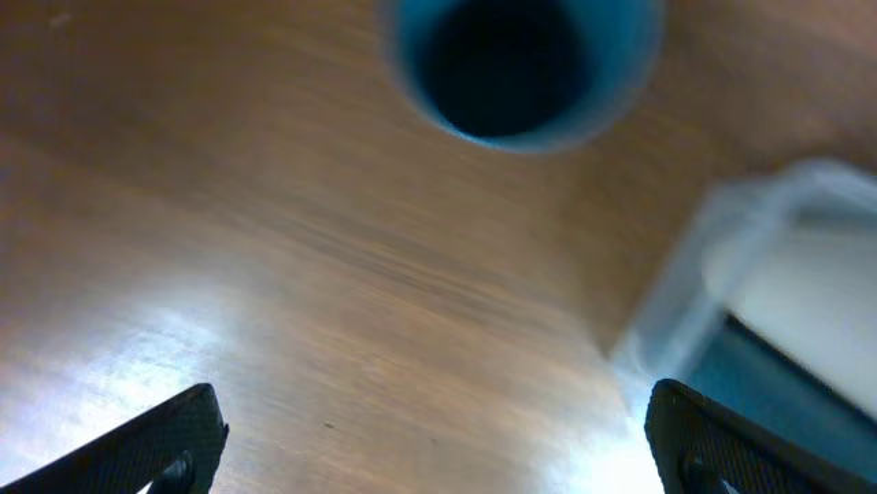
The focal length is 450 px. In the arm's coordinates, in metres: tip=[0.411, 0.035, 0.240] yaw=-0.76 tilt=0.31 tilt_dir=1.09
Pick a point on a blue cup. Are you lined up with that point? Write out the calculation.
Blue cup: pixel (525, 69)
Where the gripper would land: (467, 240)
Error right in the image: about 0.039 m
Error up in the image: about 0.123 m
Image right, in the arm's axes = (cos(yaw), sin(yaw)) = (cos(-0.76), sin(-0.76)) = (0.725, -0.689)
Image up, in the arm's axes = (-sin(yaw), cos(yaw)) = (0.689, 0.725)
Move = error right * image right + error up * image up = 0.039 * (0.725, -0.689) + 0.123 * (0.689, 0.725) = (0.113, 0.062) m
Goal = tip + move = (0.411, 0.035) + (0.113, 0.062) = (0.524, 0.097) m
Distance to move = sqrt(0.113^2 + 0.062^2) = 0.129 m
Lined up (within 0.02 m)? 0.129 >= 0.02, so no
